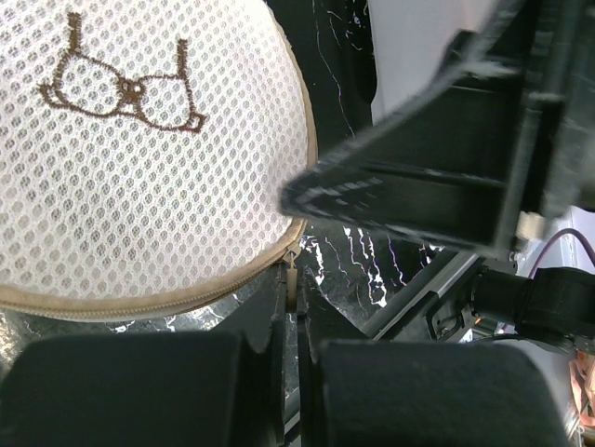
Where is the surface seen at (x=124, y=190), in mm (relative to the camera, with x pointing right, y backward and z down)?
(-61, -125, -13)

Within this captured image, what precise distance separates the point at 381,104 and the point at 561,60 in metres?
0.21

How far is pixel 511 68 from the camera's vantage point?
0.404ft

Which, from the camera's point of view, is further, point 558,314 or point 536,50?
point 558,314

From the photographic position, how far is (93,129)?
0.409ft

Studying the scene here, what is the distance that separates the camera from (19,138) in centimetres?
11.1

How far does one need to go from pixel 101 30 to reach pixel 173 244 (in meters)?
0.08

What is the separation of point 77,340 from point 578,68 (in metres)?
0.15

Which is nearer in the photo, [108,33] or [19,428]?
[19,428]

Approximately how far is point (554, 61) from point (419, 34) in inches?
6.49

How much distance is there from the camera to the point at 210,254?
13.4 cm

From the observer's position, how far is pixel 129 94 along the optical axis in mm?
133

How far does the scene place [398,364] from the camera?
0.108 ft

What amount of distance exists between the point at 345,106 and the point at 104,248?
0.27 meters

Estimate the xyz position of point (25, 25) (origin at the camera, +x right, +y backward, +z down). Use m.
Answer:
(-0.092, -0.120, -0.067)

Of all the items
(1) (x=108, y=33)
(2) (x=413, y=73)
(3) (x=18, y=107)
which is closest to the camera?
(3) (x=18, y=107)

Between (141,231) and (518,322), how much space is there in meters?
0.44

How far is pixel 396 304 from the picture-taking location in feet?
1.35

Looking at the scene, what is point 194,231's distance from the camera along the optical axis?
13.3 centimetres

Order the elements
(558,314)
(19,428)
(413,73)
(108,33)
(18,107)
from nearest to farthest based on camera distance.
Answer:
1. (19,428)
2. (18,107)
3. (108,33)
4. (413,73)
5. (558,314)

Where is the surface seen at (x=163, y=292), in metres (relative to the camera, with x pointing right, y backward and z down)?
(-0.046, -0.124, 0.023)

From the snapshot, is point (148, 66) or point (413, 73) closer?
point (148, 66)

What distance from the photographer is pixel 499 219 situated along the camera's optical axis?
0.13 meters
